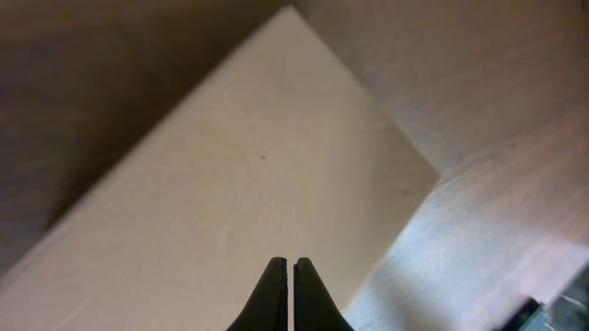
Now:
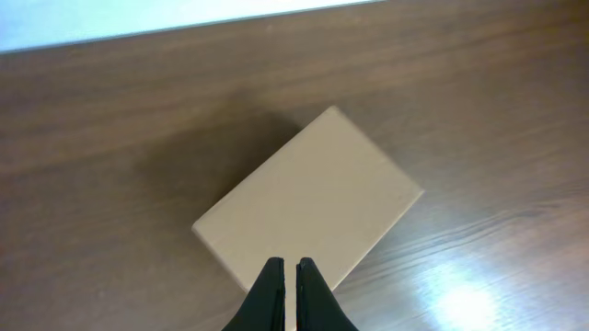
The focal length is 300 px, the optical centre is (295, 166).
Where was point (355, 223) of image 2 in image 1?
[332, 245]
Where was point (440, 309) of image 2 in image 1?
[398, 276]
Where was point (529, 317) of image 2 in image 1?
[474, 262]
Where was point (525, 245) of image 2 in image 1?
[483, 191]
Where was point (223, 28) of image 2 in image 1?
out of view
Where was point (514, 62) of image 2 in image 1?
out of view
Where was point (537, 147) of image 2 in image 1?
[510, 77]
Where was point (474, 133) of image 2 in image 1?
[453, 59]
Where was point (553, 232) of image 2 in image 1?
[506, 173]
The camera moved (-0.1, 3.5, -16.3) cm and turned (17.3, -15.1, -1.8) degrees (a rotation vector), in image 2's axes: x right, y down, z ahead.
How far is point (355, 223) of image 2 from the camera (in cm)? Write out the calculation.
Same point in image 1: (332, 245)
Lens distortion: small
With the camera's turn undone = (332, 245) rotated by (-17.3, 15.1, 1.8) degrees = (425, 368)
Parallax in y = 368 - 223 = 145 px
Pixels from centre = 368 - 166 = 202 px
Depth = (focal length * move down - pixels from centre * move ahead) / parallax = (300 * 3.5 - 202 * (-16.3)) / 145 = (1050 - (-3292.6)) / 145 = 4342.6 / 145 = 29.9 cm
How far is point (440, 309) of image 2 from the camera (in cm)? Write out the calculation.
Same point in image 1: (398, 276)
Lens distortion: small
With the camera's turn undone = (398, 276) rotated by (-17.3, 15.1, 1.8) degrees = (526, 433)
Parallax in y = 433 - 309 = 124 px
Pixels from centre = 433 - 166 = 267 px
Depth = (focal length * move down - pixels from centre * move ahead) / parallax = (300 * 3.5 - 267 * (-16.3)) / 124 = (1050 - (-4352.1)) / 124 = 5402.1 / 124 = 43.6 cm
